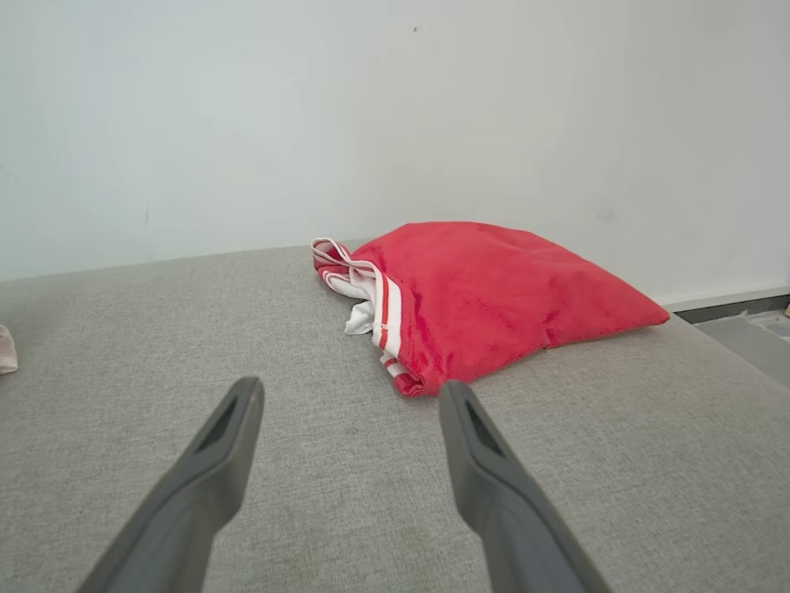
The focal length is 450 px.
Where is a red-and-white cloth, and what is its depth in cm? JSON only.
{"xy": [478, 296], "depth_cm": 27.8}
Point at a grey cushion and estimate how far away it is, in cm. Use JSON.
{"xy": [763, 537], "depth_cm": 18.8}
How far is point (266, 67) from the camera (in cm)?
54.9
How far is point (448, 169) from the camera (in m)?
0.665
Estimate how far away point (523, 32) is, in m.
0.589
